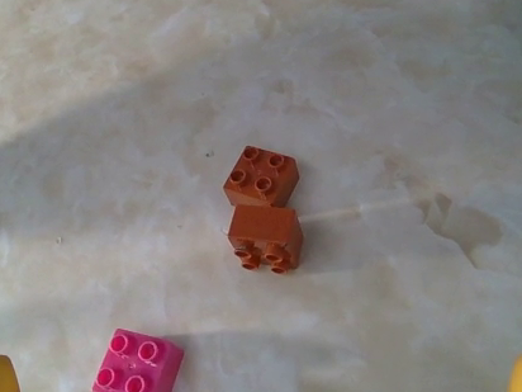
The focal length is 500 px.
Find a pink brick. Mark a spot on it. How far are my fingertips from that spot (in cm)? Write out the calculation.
Where the fingertips would meet: at (264, 380), depth: about 9.3 cm
Pink brick: at (138, 367), depth: about 23.6 cm
Forward = object depth - fingertip depth = 23.6 - 9.3 = 14.3 cm
Right of the fingertips: about -5.9 cm
Down from the fingertips: about 4.8 cm
Total distance = sqrt(forward^2 + right^2 + down^2) = sqrt(14.3^2 + (-5.9)^2 + 4.8^2) = 16.2 cm
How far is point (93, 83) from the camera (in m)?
0.38
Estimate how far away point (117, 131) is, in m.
0.35
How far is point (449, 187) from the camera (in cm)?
27.3
